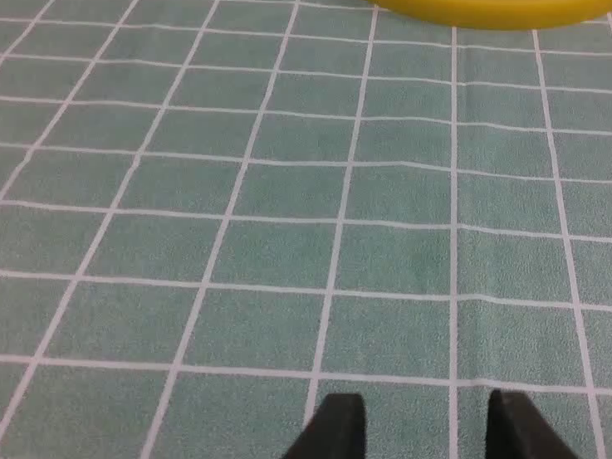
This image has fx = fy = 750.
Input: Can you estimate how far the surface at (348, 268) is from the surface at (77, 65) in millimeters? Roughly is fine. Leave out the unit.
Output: 216
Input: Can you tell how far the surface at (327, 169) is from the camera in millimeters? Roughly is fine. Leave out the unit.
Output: 354
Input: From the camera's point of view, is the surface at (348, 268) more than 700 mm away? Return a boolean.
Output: False
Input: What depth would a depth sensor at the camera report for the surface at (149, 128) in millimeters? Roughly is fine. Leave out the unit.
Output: 385
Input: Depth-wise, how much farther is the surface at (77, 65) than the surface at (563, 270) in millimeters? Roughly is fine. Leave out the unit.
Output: 134
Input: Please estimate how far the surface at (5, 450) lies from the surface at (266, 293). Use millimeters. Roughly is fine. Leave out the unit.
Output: 101
